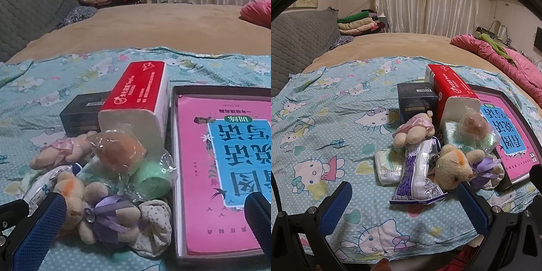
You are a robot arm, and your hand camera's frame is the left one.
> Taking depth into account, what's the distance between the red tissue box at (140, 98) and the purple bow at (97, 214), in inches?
It's about 5.8in.
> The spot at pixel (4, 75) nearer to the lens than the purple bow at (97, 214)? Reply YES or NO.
NO
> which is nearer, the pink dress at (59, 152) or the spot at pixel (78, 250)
Looks like the spot at pixel (78, 250).
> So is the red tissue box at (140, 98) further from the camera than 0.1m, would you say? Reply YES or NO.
YES
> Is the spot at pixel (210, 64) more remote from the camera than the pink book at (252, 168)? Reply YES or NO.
YES
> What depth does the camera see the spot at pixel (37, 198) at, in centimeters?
21.2cm, roughly.
